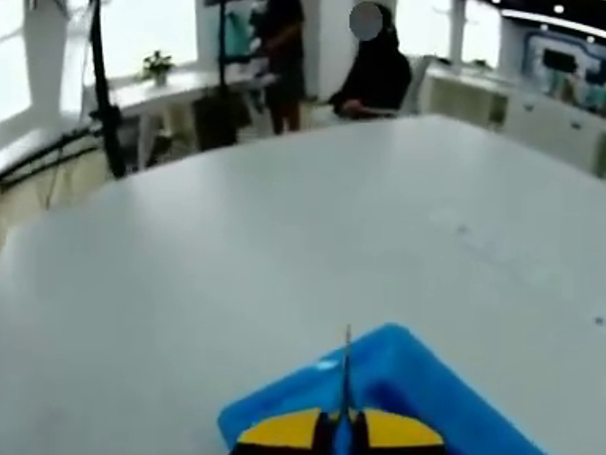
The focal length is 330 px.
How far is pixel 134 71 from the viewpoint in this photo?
3.132m

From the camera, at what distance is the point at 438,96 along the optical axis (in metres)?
2.835

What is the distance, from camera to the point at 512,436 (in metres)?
0.122

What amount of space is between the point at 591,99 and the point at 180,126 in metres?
4.960

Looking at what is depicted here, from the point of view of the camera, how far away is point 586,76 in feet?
10.061

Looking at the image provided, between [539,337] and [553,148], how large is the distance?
7.379ft

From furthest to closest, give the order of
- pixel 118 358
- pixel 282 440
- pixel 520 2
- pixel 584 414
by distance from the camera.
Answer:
pixel 520 2 → pixel 118 358 → pixel 584 414 → pixel 282 440

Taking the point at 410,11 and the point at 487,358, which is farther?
the point at 410,11

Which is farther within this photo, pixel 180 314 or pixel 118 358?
pixel 180 314

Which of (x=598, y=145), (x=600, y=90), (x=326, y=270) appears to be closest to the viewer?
(x=326, y=270)

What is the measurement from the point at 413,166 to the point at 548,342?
40.1cm

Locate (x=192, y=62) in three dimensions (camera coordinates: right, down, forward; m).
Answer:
(-1.335, -1.948, 3.453)

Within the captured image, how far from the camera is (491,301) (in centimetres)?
27.6

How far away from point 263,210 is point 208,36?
385.8 cm

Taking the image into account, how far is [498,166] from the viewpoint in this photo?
58.1cm

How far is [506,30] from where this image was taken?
4.125m

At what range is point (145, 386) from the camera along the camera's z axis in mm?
216

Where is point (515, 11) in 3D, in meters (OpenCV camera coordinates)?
(3.389, -3.726, 3.866)

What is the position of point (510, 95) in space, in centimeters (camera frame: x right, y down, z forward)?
(148.4, -100.4, 196.1)

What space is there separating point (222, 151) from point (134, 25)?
3.510 metres

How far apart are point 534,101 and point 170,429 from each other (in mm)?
2567

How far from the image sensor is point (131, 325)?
0.269 meters

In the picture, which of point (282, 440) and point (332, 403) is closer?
point (282, 440)
